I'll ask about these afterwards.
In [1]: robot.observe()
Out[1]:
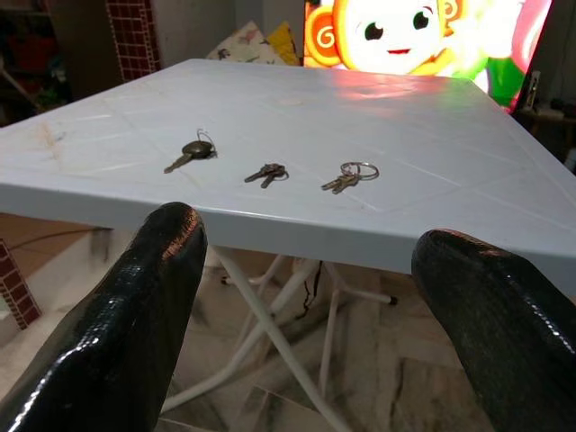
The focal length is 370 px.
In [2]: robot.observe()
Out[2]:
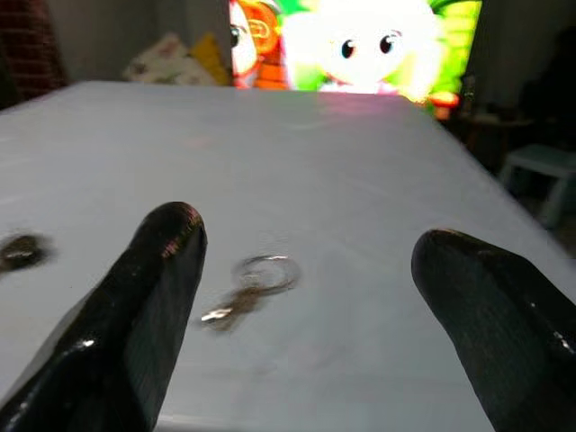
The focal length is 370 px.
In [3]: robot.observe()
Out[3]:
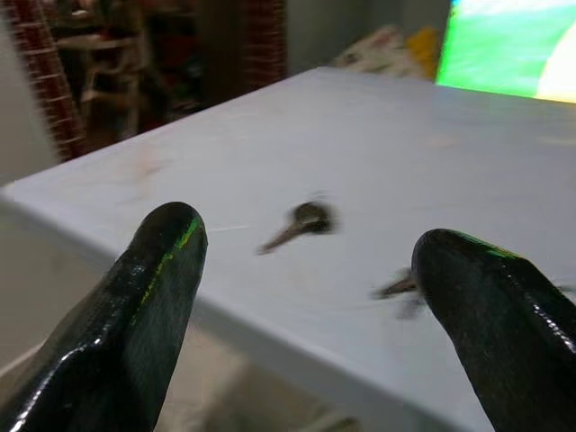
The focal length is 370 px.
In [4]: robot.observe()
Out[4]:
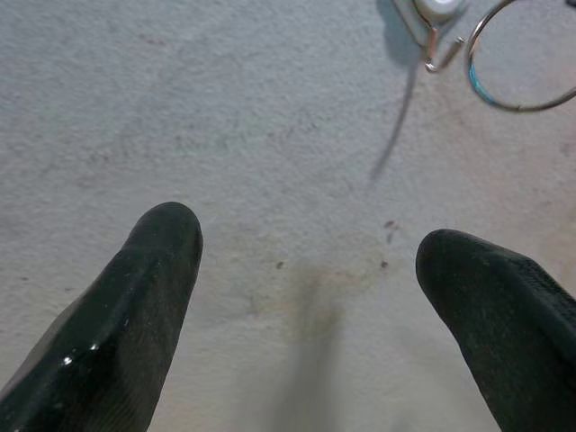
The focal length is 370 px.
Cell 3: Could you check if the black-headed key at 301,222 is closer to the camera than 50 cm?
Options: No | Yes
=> Yes
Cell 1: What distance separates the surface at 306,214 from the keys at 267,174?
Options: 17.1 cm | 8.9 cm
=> 8.9 cm
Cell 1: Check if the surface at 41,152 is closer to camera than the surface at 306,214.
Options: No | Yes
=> No
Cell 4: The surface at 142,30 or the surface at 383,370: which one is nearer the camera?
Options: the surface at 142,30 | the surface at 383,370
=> the surface at 142,30
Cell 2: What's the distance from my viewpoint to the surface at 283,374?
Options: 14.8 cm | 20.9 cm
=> 20.9 cm
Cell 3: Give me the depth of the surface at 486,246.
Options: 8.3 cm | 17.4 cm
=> 8.3 cm
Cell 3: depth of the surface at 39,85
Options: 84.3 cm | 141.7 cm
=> 84.3 cm
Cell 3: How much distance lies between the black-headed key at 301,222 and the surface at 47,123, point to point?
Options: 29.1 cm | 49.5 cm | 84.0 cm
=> 84.0 cm
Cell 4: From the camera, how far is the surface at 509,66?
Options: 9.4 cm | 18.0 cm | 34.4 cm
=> 18.0 cm
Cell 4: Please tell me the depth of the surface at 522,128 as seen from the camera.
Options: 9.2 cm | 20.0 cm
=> 20.0 cm
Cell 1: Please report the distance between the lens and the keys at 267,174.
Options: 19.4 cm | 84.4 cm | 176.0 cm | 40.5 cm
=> 40.5 cm
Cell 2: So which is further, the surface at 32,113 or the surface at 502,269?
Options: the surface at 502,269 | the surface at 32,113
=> the surface at 32,113
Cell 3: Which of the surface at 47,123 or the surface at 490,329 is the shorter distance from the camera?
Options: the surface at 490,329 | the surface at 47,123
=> the surface at 490,329
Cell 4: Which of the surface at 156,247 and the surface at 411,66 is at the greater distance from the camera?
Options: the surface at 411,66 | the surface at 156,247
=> the surface at 411,66
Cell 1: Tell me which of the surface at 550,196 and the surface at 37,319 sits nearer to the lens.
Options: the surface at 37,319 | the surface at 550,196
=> the surface at 550,196
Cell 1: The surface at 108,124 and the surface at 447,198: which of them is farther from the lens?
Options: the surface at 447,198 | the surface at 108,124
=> the surface at 108,124
